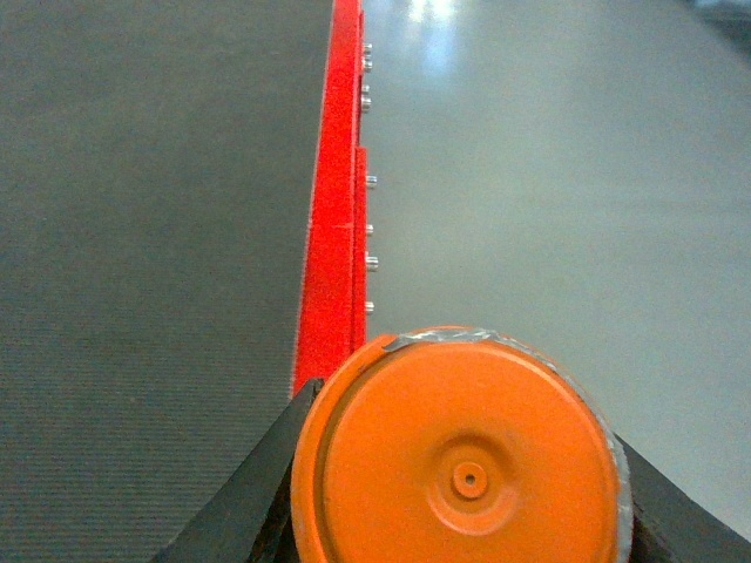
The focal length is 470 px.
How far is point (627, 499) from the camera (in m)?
0.061
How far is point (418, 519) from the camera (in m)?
0.060
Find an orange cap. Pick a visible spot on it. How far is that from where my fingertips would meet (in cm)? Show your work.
Where the fingertips would meet: pixel (424, 399), depth ≈ 10.1 cm
Orange cap: pixel (450, 446), depth ≈ 6.3 cm
Ahead = object depth − fingertip depth = 6.3 − 10.1 = -3.8 cm
Right of the fingertips ≈ 0.0 cm
Down from the fingertips ≈ -0.2 cm
Distance = √(ahead² + right² + down²) = √((-3.8)² + 0.0² + (-0.2)²) = 3.8 cm
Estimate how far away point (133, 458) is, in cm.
22.3
